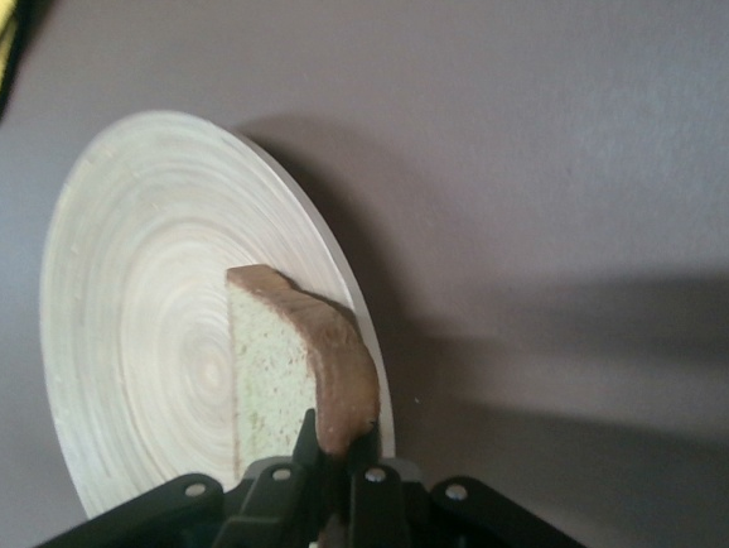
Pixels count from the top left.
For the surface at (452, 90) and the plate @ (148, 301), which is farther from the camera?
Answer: Probably the plate @ (148, 301).
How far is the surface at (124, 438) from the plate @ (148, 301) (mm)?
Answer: It comes to 106 mm.
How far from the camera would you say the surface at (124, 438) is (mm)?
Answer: It's 353 mm away.
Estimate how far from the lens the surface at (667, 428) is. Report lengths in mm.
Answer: Depth: 168 mm.
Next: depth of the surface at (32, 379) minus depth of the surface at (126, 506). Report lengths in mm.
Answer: About 391 mm further away.
